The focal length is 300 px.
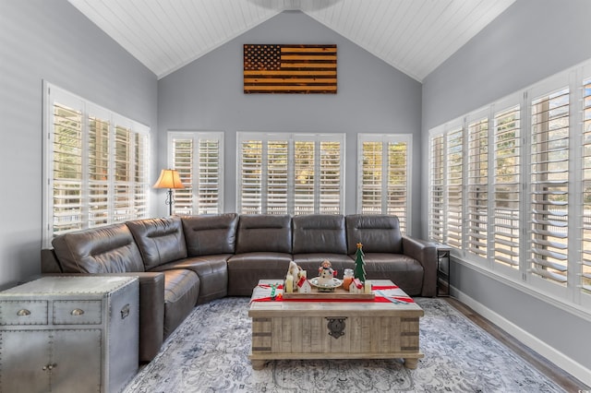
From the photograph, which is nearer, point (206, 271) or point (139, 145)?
point (206, 271)

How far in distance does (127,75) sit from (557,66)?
182 inches

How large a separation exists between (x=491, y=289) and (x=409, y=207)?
1.94 metres

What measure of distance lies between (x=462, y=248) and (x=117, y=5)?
4.81 metres

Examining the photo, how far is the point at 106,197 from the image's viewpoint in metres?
3.46

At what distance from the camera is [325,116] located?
483 centimetres

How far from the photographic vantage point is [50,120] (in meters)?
2.65

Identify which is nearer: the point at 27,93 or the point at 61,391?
the point at 61,391

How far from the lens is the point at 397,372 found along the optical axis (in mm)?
2215

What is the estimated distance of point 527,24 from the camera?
267 centimetres

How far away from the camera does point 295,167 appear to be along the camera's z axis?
15.9ft

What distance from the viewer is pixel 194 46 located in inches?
177

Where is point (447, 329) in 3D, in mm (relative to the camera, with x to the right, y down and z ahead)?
(1482, 1301, 2887)

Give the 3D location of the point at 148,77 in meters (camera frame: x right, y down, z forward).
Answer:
(-2.22, -1.80, 4.45)

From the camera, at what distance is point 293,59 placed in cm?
475

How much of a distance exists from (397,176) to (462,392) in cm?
336

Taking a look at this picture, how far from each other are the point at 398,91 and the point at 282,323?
414 centimetres

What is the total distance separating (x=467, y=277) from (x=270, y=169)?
3.12 m

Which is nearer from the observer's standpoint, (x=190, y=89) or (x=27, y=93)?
(x=27, y=93)

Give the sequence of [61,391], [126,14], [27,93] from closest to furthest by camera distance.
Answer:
[61,391] → [27,93] → [126,14]

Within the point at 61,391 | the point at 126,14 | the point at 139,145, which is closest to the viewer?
the point at 61,391

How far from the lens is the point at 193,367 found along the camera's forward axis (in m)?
2.27

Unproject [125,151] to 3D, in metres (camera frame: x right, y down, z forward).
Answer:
(-2.25, -0.59, 3.90)
